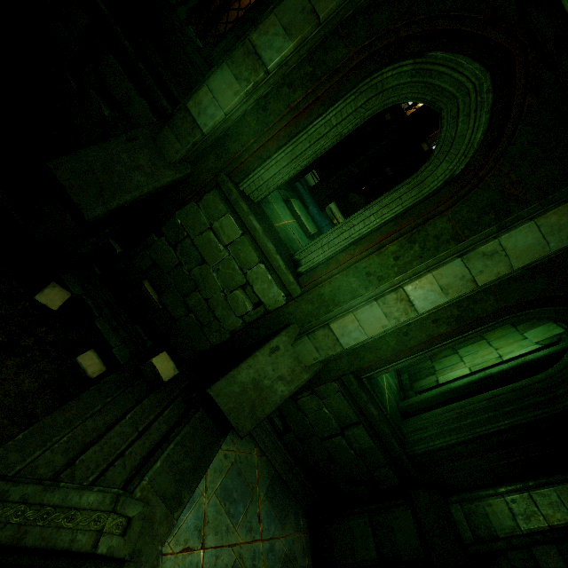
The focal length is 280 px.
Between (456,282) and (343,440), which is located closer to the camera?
(456,282)

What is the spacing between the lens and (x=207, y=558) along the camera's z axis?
3.70 metres

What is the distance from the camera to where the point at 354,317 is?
4402 mm

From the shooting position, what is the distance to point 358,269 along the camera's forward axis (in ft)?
14.4

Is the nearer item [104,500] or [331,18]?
[104,500]

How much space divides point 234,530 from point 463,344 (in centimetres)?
673

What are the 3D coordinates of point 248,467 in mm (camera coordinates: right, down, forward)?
(-619, 3234, 5012)

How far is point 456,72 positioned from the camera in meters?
3.72

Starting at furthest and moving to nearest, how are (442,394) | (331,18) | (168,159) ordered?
(442,394), (168,159), (331,18)

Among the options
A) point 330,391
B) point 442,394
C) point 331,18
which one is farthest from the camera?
point 442,394

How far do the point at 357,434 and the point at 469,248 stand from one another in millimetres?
3721

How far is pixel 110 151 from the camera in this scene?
4273 mm

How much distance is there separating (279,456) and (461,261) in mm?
4803

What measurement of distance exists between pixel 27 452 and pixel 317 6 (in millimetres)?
6555

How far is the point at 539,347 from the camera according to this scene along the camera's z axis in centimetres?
591

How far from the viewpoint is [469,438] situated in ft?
16.3

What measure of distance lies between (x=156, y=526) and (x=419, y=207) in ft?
17.6

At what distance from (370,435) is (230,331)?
323cm

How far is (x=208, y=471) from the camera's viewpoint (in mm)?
4328

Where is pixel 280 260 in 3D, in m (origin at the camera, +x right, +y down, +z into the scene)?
(-0.05, -0.40, 4.79)

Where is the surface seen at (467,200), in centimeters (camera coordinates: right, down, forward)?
(244, -112, 378)

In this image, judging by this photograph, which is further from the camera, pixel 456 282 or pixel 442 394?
pixel 442 394

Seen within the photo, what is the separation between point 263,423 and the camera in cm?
556
